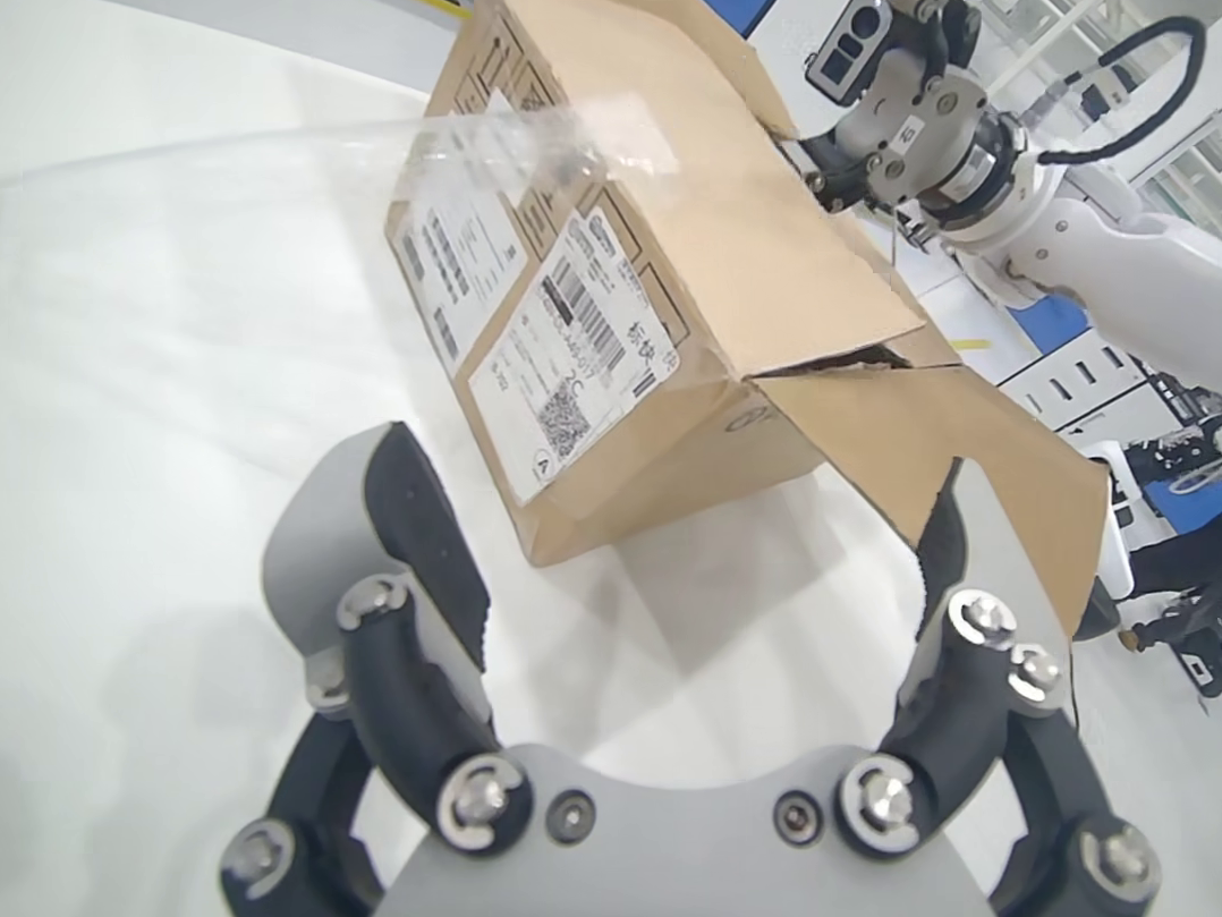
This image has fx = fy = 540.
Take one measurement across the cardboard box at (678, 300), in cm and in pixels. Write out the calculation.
True span ≈ 21.7 cm
Edges: (487, 459), (808, 194)
Apparent span = √((808 - 487)² + (459 - 194)²) = 416 px
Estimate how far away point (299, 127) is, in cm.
32.8
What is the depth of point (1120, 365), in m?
2.568
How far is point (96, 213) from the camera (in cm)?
22.5
